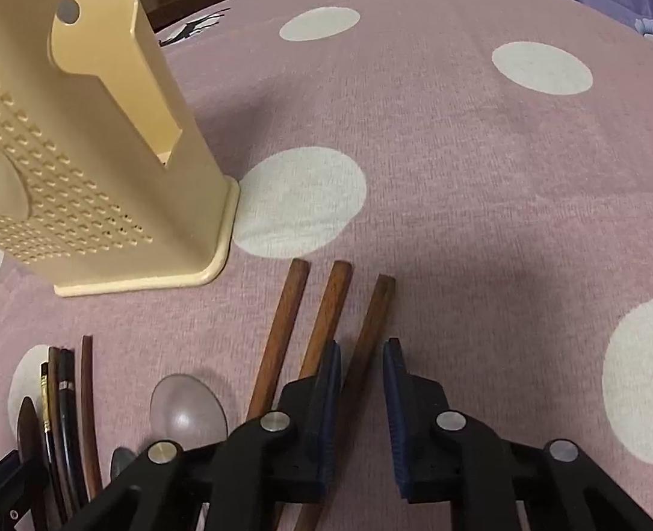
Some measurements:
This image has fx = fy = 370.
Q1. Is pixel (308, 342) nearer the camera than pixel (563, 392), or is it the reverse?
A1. pixel (563, 392)

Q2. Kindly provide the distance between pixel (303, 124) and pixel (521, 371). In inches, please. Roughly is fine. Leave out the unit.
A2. 7

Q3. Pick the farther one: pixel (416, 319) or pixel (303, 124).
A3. pixel (303, 124)

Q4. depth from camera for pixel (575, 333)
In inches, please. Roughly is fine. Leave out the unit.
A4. 4

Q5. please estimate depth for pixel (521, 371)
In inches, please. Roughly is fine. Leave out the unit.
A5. 4

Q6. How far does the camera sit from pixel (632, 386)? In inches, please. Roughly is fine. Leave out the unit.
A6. 4

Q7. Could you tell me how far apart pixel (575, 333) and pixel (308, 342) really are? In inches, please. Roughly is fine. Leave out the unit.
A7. 4

